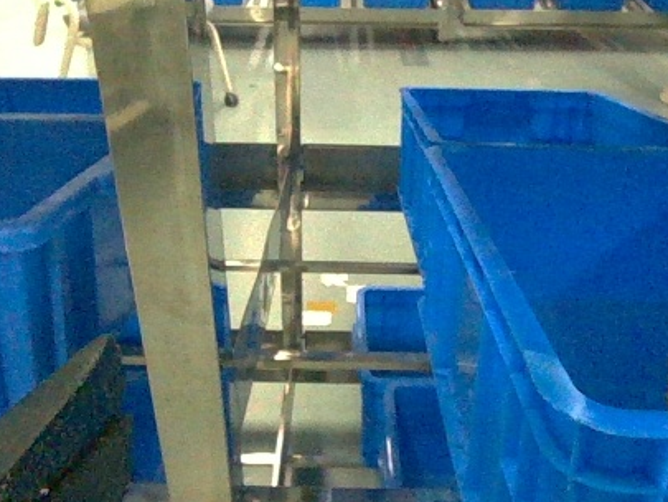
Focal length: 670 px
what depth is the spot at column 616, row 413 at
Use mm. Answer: 249 millimeters.
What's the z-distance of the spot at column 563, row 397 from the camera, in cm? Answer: 25.9 centimeters.
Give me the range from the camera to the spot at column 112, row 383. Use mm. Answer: 99 millimeters.
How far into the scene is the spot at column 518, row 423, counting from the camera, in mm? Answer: 314 millimeters.
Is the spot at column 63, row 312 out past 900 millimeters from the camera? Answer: Nope.
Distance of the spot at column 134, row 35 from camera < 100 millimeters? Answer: Nope.
